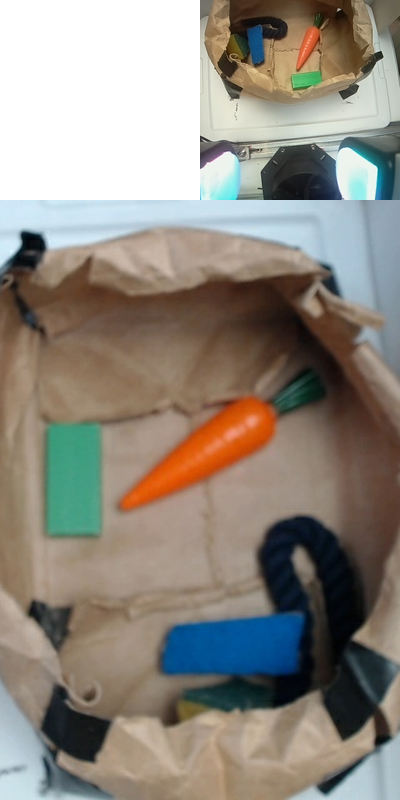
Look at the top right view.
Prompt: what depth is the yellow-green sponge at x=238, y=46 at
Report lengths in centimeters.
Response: 23.8 cm

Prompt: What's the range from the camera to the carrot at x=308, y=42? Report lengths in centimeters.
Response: 29.0 cm

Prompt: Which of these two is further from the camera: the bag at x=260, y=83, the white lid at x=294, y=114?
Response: the white lid

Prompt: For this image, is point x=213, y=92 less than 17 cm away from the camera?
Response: nope

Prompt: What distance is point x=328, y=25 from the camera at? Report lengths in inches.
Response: 11.9 in

